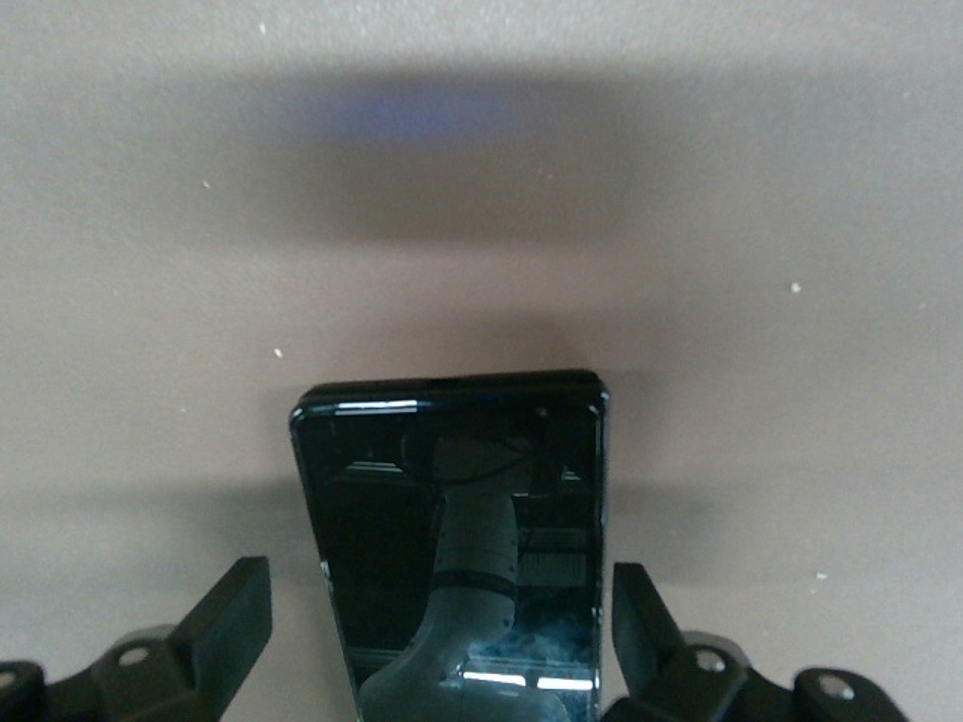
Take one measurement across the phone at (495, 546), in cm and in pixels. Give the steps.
True size ≈ 7.0 cm
Opposite edges: (318, 546), (602, 546)
Apparent size = 602 − 318 = 284 px
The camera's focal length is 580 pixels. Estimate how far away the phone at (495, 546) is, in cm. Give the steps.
Distance = focal length × true size / apparent size = 580 × 7.0 / 284 = 14.3 cm
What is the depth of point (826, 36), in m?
0.105
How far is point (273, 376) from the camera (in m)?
0.136
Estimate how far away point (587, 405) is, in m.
0.127
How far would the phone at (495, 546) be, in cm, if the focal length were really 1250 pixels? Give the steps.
Distance = focal length × true size / apparent size = 1250 × 7.0 / 284 = 30.8 cm
